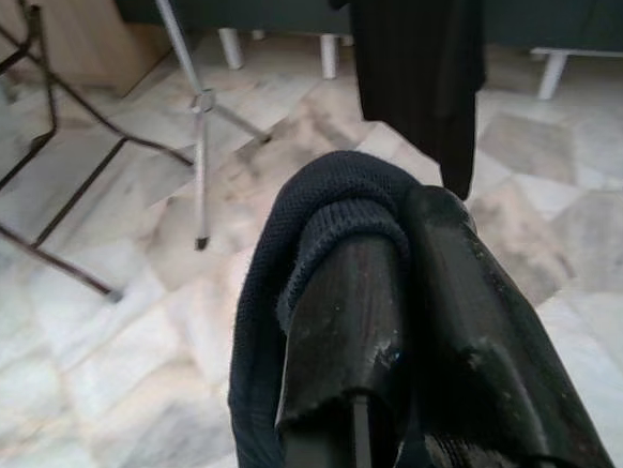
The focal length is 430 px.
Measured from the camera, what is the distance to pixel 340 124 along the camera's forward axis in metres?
1.362

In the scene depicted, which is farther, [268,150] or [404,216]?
[268,150]

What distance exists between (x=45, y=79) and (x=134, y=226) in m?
0.427

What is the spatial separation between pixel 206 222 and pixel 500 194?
2.515 ft

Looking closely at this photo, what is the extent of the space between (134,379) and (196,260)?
30.3 centimetres

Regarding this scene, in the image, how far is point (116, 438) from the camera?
34.54 inches

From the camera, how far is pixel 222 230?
1152 mm

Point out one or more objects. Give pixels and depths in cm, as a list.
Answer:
- cloth (313, 215): 7.8 cm

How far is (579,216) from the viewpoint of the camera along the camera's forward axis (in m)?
1.061

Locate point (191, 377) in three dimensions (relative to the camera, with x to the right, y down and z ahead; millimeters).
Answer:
(-251, 300, 927)

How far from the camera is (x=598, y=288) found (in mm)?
943

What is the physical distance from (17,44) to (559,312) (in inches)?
56.30

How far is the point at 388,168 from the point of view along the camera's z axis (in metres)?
0.089

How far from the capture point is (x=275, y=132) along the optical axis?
4.504 feet

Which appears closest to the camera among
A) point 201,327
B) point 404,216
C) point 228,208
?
point 404,216

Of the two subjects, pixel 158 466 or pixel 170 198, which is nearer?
pixel 158 466

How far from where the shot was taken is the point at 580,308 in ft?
3.019

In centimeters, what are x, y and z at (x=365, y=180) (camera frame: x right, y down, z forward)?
(1.0, -1.0, 8.2)
